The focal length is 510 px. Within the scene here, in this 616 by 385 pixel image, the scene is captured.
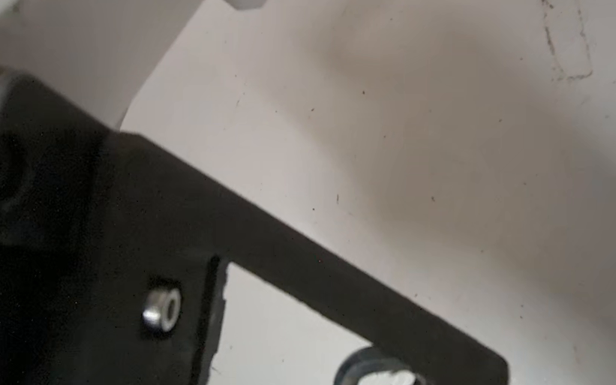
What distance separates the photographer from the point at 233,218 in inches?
3.33

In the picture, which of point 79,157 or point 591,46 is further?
point 591,46

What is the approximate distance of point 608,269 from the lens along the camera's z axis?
5.41 inches

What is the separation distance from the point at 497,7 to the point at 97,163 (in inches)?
6.28

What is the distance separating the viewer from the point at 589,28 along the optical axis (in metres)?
0.158

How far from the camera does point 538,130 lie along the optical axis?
16.3cm

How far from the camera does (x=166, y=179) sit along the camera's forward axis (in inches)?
3.20

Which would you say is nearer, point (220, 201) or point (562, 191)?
point (220, 201)

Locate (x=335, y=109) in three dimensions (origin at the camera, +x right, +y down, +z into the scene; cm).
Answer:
(1.4, -3.6, 23.9)

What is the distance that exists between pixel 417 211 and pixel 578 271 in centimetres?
6.3

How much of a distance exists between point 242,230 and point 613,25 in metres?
0.137

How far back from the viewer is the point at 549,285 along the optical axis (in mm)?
148

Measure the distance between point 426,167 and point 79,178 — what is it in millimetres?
141

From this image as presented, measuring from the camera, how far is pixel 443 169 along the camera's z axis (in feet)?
0.612

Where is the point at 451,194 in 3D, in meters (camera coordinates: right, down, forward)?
(0.054, 0.001, 0.182)

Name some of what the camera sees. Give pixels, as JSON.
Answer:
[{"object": "held hex key", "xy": [360, 373]}]

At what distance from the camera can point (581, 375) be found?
0.136m
